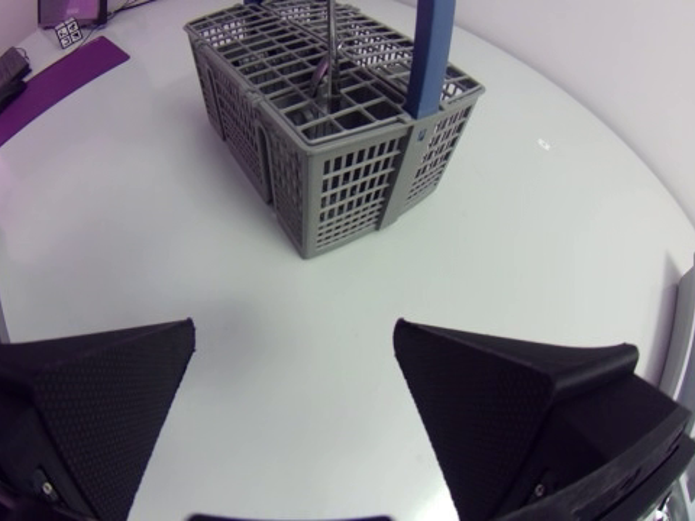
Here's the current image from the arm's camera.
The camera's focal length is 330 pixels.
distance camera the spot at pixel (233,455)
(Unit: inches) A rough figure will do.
Maybe 7 in.
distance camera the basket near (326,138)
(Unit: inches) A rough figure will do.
Maybe 6 in.
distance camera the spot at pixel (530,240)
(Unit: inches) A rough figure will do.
Maybe 11 in.
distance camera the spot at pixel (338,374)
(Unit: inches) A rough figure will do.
Maybe 8 in.
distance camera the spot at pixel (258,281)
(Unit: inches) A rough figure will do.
Maybe 9 in.
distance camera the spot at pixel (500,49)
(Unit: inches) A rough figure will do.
Maybe 20 in.
